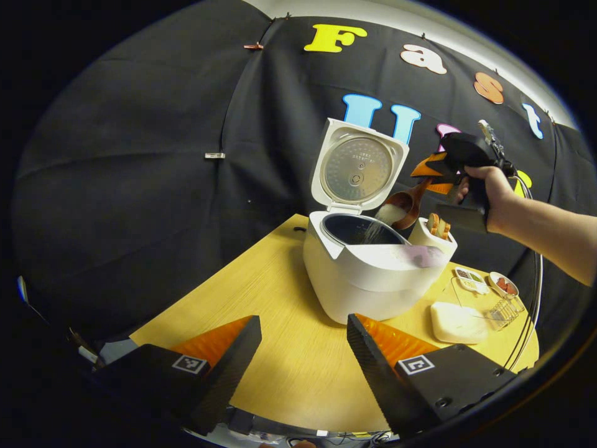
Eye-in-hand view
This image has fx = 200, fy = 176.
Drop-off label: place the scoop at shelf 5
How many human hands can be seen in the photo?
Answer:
One hand
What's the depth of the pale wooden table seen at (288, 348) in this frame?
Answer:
27.9 centimetres
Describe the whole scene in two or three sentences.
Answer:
A white rice cooker with its lid open sits on a light wooden table, with a few small items to its right. A person's arm reaches in from the right holding a black and orange gripper, and another gripper's two jaws show at the bottom. Behind the table hangs black cloth decorated with large colorful letters.
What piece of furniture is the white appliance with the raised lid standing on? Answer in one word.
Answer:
Table
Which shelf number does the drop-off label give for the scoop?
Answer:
Shelf 5
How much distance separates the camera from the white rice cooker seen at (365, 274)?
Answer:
26.4 centimetres
